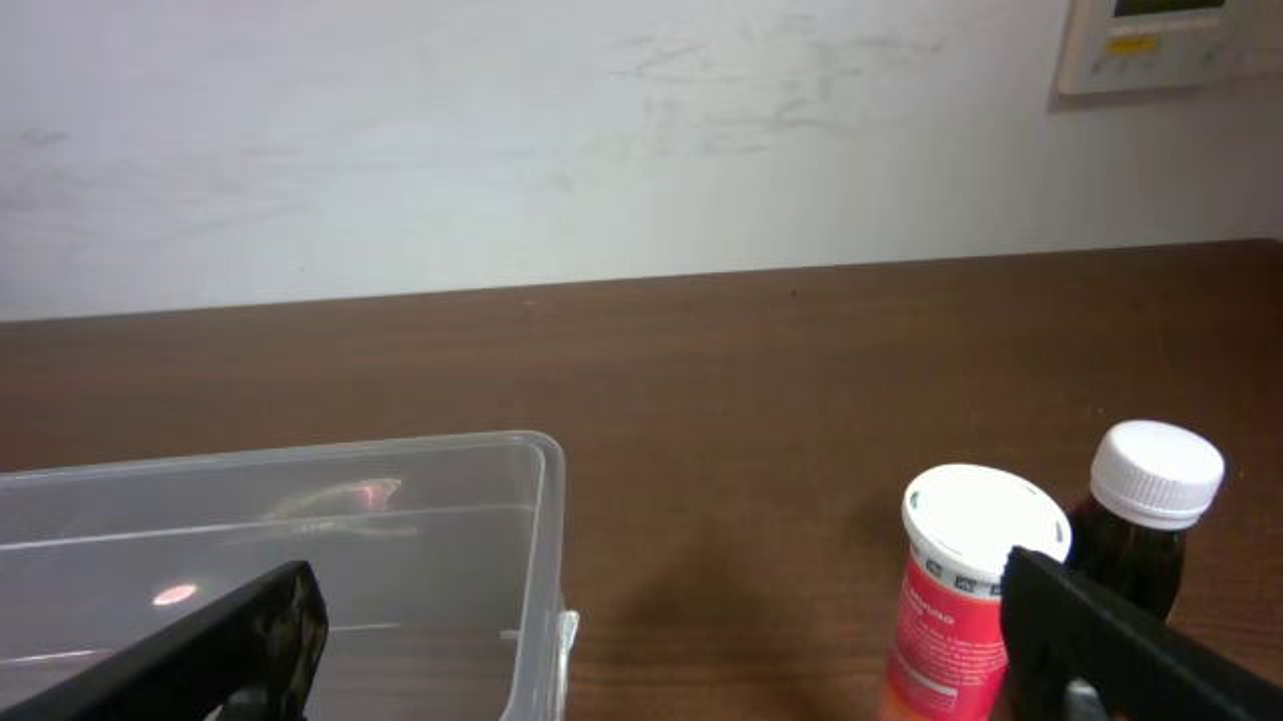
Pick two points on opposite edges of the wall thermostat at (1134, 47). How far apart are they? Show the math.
True size ≈ 13.5 cm
Opposite edges: (1067, 47), (1239, 47)
Size in pixels = 1239 − 1067 = 172 px
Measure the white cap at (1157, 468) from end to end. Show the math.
True size ≈ 3.3 cm
Opposite edges: (1131, 521), (1178, 428)
Size in pixels = √((1178 − 1131)² + (521 − 428)²) = 104 px
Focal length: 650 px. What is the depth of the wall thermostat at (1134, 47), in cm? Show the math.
Distance from the camera = focal length × true size / size in pixels = 650 × 13.5 / 172 = 51.0 cm
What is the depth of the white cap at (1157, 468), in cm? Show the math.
Distance from the camera = focal length × true size / size in pixels = 650 × 3.3 / 104 = 20.6 cm
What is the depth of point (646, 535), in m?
0.335
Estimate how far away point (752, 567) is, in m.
0.312
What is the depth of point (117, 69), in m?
0.545
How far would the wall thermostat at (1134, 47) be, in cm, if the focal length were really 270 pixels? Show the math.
Distance from the camera = focal length × true size / size in pixels = 270 × 13.5 / 172 = 21.2 cm
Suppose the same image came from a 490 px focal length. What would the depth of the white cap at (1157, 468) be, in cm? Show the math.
Distance from the camera = focal length × true size / size in pixels = 490 × 3.3 / 104 = 15.5 cm
